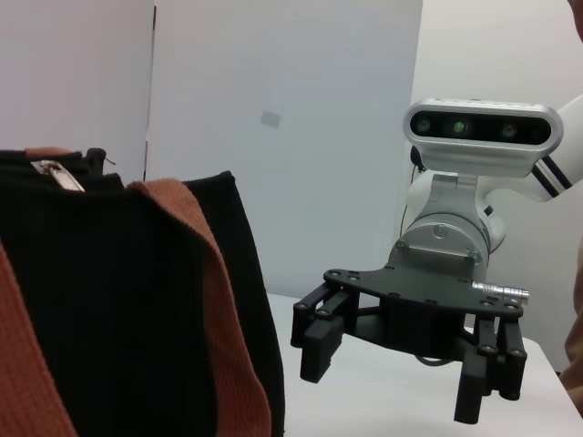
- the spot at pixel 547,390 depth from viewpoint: 62.9 cm.
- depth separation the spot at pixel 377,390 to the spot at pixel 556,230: 108.4 cm.
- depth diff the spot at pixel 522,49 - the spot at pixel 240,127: 84.4 cm.
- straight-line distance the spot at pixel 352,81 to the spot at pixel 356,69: 1.7 cm.
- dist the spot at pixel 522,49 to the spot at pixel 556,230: 55.5 cm.
